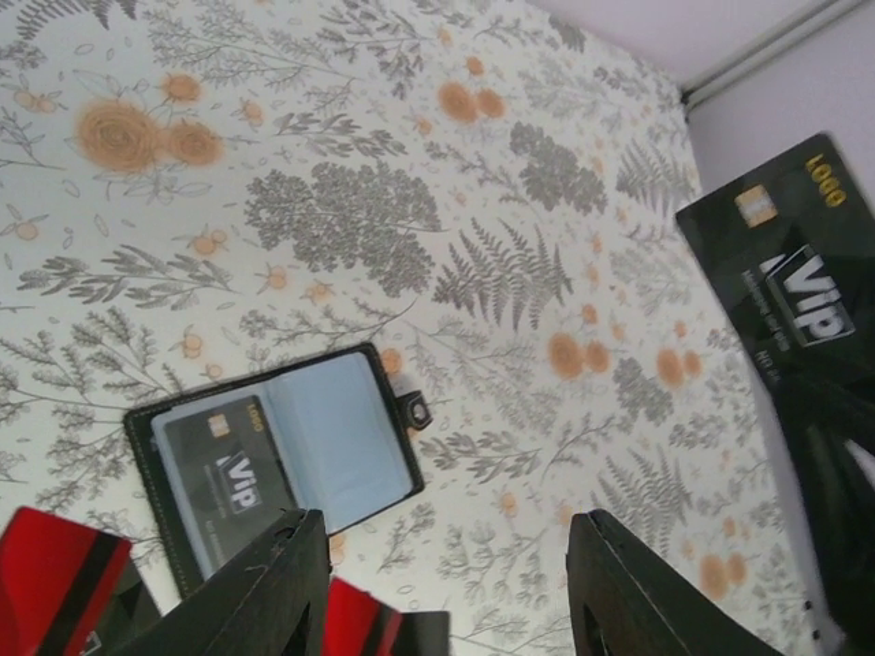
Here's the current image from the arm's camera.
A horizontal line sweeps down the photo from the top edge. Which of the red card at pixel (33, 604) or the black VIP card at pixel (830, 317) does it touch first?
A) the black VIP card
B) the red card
A) the black VIP card
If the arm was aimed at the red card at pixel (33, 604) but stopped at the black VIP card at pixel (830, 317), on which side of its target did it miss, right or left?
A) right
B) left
A) right
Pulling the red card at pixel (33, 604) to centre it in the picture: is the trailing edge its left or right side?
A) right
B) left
B) left
